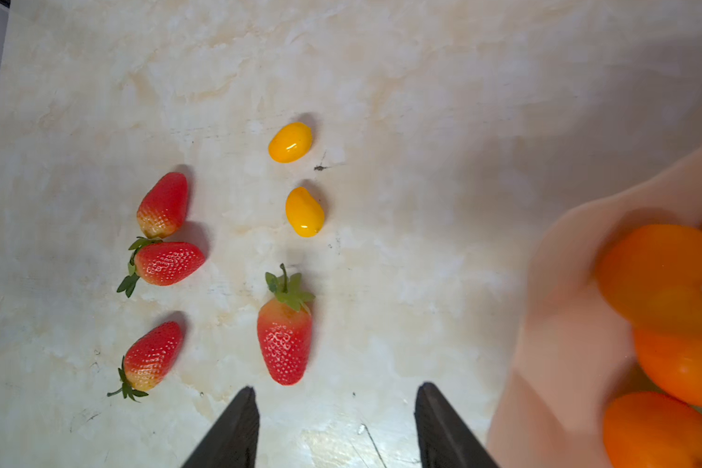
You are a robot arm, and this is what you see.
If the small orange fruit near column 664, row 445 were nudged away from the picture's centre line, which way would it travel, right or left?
Right.
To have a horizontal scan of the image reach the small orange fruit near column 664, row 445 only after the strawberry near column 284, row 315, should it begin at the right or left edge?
Left.
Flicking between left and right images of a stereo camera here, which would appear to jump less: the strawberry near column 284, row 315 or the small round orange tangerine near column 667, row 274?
The strawberry.
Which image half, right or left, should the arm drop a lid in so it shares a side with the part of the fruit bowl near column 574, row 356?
Right.
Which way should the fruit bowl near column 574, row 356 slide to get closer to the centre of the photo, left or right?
Left.
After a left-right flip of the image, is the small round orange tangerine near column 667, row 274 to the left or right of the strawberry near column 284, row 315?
Left.
